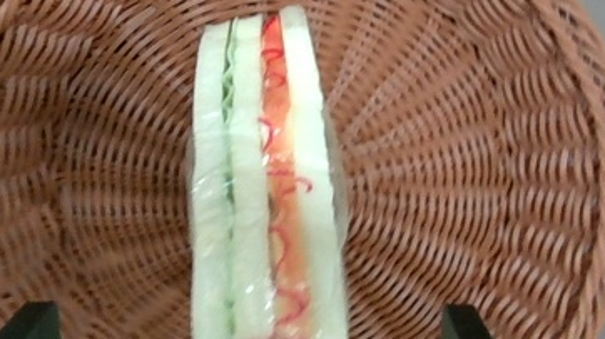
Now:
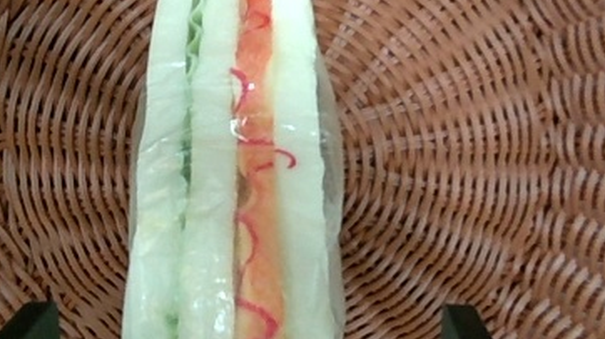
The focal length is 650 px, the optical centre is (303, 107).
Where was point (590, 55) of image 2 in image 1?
[532, 99]
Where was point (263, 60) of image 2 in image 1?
[284, 111]
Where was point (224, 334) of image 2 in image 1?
[269, 310]
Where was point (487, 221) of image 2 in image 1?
[458, 233]
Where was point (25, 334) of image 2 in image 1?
on the gripper
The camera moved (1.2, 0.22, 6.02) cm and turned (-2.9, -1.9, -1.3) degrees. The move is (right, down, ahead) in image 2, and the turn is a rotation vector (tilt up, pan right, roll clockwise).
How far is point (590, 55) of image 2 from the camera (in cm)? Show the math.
Same point in image 1: (532, 99)
Lens distortion: small
With the camera's turn undone = (532, 99) rotated by (2.9, 1.9, 1.3) degrees = (557, 71)
Parallax in x = 557 − 590 = -33 px
Pixels from centre = 557 − 303 = 254 px
Depth = (focal length × move right − pixels from centre × move ahead) / parallax = (650 × 1.2 − 254 × 6.02) / (-33) = (780 − 1529.08) / (-33) = -749.08 / (-33) = 22.7 cm
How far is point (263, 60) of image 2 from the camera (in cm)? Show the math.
Same point in image 1: (284, 111)
Lens distortion: small
With the camera's turn undone = (284, 111) rotated by (2.9, 1.9, 1.3) degrees = (306, 78)
Parallax in x = 306 − 263 = 43 px
Pixels from centre = 306 − 303 = 3 px
Depth = (focal length × move right − pixels from centre × move ahead) / parallax = (650 × 1.2 − 3 × 6.02) / 43 = (780 − 18.06) / 43 = 761.94 / 43 = 17.7 cm
